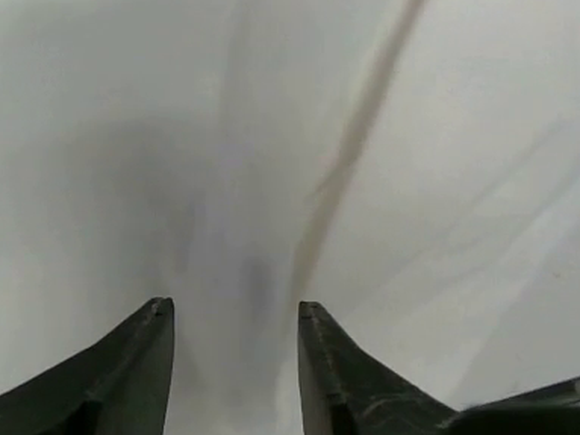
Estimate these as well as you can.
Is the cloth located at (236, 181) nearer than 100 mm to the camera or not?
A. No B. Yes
A.
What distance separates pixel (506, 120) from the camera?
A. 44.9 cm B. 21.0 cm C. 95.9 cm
B.
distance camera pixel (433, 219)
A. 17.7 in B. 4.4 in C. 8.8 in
C.
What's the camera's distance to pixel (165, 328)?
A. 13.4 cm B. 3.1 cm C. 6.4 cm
A.
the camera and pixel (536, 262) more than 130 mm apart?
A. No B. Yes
B.
